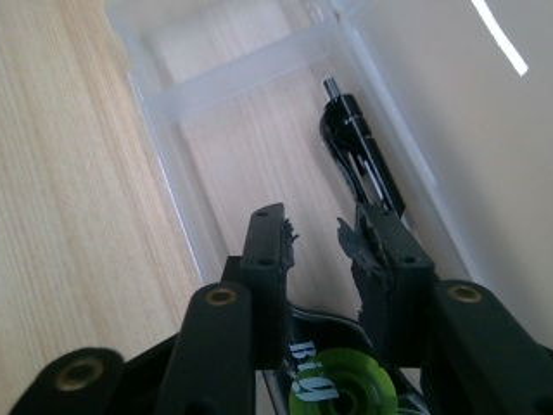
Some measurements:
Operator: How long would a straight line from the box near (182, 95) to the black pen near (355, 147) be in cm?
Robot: about 6.9 centimeters
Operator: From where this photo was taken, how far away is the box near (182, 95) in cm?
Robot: about 14.6 centimeters
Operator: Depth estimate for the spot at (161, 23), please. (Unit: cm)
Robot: about 15.3 centimeters
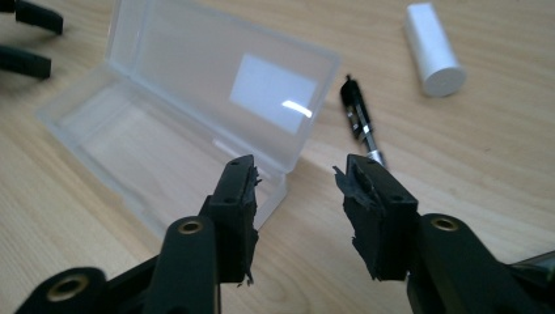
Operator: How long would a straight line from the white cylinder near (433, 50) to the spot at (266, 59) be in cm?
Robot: about 12.4 centimeters
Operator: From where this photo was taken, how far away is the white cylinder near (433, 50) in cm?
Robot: about 20.3 centimeters
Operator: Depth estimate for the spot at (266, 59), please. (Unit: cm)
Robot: about 17.3 centimeters
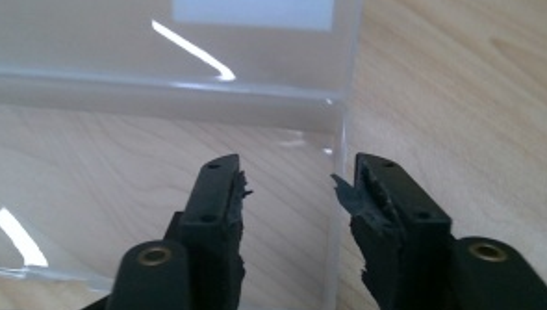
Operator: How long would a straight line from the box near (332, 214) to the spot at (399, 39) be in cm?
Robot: about 8.5 centimeters
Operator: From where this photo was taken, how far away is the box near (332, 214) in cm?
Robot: about 14.9 centimeters
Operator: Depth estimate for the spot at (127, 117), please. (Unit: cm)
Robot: about 17.0 centimeters
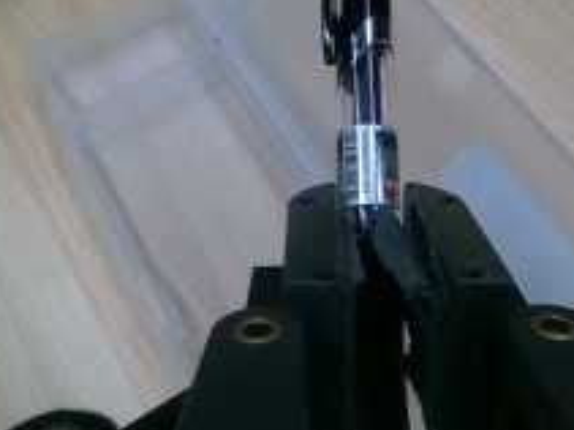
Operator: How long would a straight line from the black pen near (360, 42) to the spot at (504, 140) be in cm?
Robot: about 8.9 centimeters
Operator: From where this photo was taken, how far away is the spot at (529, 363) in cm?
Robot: about 6.5 centimeters
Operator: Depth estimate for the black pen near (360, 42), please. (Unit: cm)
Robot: about 10.0 centimeters
